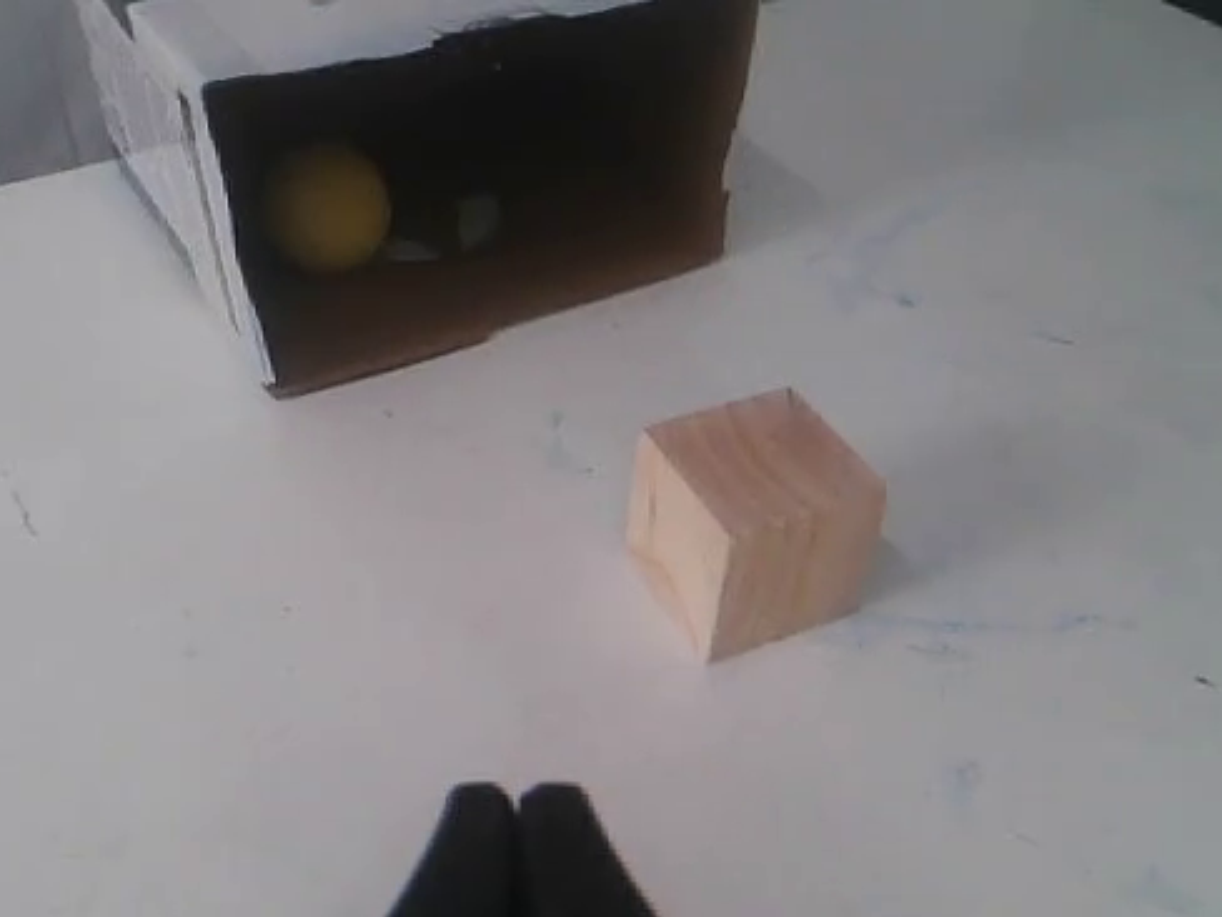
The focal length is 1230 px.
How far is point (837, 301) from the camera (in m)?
0.573
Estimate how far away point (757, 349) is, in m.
0.546
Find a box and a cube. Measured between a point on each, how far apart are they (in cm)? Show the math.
Box: at (582, 113), depth ≈ 55.4 cm
Cube: at (754, 507), depth ≈ 38.6 cm
Gap across the image ≈ 18.6 cm
Depth gap = 55.4 − 38.6 = 16.8 cm
Straight-line distance = √(gap across the image² + depth gap²) = √(18.6² + 16.8²) = 25.1 cm
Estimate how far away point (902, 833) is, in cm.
37.3
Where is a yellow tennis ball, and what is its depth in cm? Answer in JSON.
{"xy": [326, 206], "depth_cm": 53.1}
